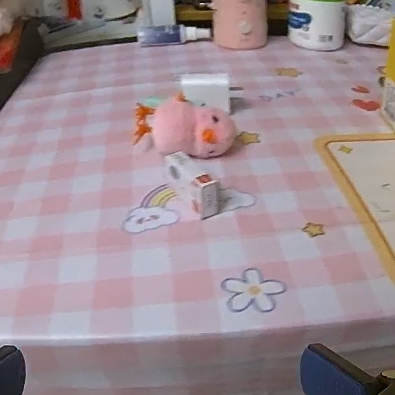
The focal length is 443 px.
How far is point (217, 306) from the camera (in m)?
0.282
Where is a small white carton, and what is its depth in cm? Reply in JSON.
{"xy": [196, 184], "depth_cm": 33.3}
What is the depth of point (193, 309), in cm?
28.3
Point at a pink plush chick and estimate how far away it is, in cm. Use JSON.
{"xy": [191, 128], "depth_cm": 38.8}
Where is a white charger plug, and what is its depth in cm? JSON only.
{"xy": [209, 90], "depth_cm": 45.5}
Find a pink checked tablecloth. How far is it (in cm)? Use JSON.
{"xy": [73, 273], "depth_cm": 31.5}
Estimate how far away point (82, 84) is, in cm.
59.0
